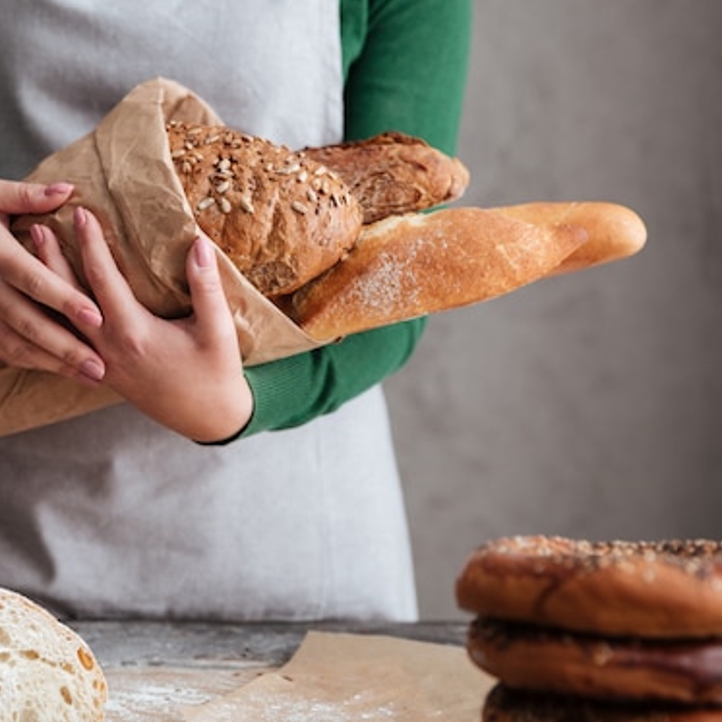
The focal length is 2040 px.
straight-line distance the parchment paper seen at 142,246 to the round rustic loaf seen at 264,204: 8 cm
